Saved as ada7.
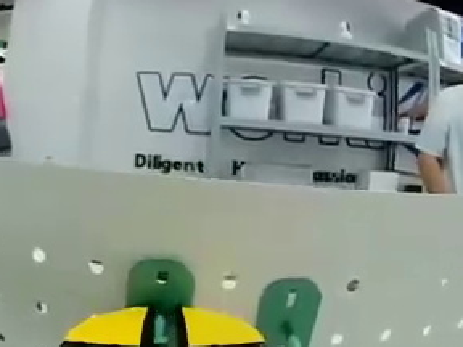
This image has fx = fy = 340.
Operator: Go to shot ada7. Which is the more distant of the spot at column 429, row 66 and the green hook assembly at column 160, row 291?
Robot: Farther: the spot at column 429, row 66
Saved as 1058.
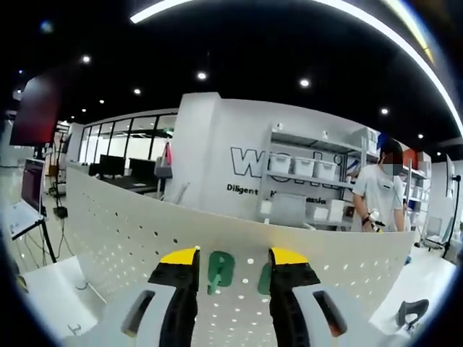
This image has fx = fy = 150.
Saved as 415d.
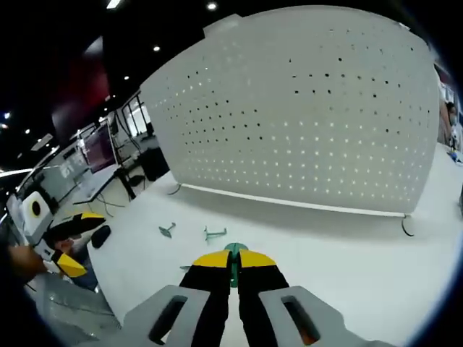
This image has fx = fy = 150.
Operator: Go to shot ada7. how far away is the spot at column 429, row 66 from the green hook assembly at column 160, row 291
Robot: That's roughly 247.1 cm.
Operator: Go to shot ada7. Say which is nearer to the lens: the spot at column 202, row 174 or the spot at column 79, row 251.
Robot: Should be the spot at column 79, row 251.
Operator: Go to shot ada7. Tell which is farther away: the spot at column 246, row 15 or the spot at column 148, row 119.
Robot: The spot at column 148, row 119 is the more distant one.
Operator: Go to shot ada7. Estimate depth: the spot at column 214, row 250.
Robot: I'd estimate 12.4 cm.
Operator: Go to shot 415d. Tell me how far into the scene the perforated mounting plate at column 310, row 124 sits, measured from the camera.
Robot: The depth is 21.0 cm.
